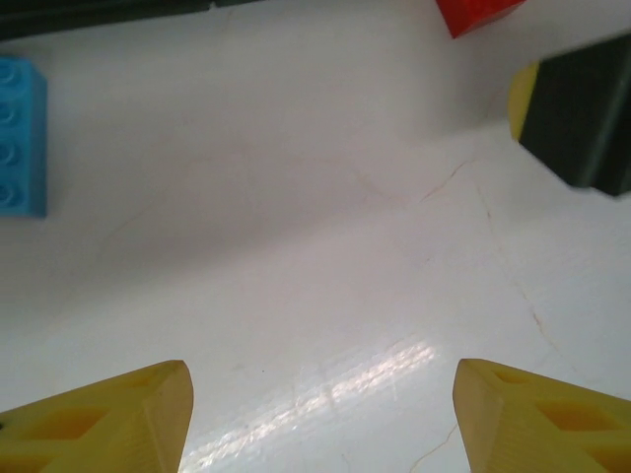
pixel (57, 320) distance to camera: 6.8 inches
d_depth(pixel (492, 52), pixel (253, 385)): 2.0 inches
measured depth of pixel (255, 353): 7.7 inches
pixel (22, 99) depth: 6.1 inches
